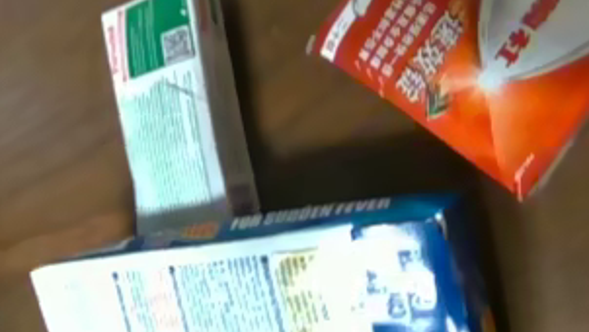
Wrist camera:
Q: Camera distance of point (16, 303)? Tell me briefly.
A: The distance from the camera to point (16, 303) is 341 mm.
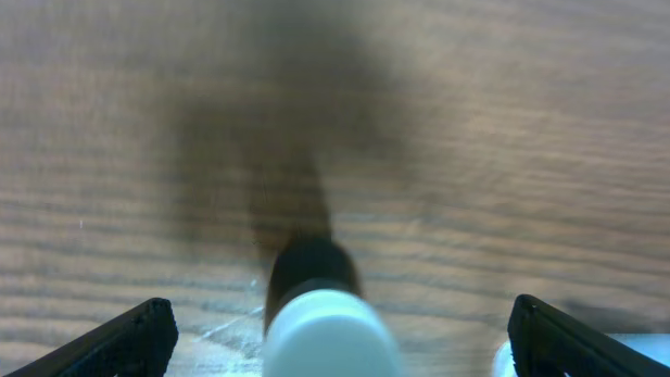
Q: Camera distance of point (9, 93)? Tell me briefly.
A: The distance from the camera to point (9, 93) is 169 mm.
